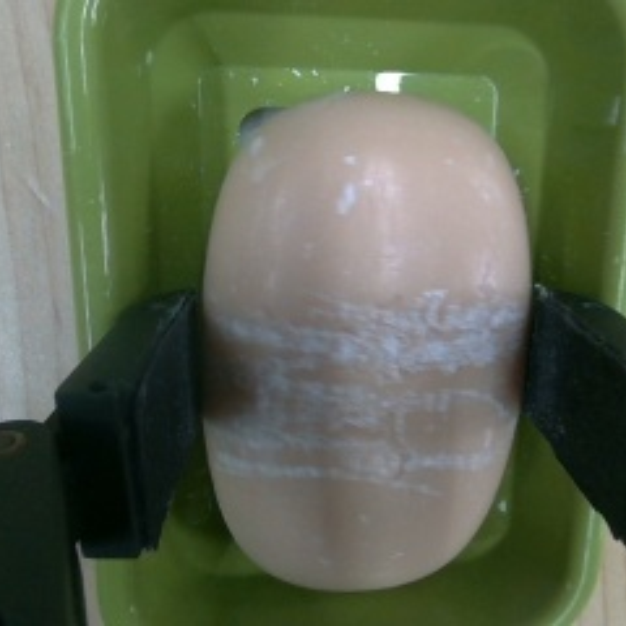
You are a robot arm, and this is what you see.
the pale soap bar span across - 4.7 cm
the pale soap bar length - 7.4 cm
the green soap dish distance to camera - 8.3 cm
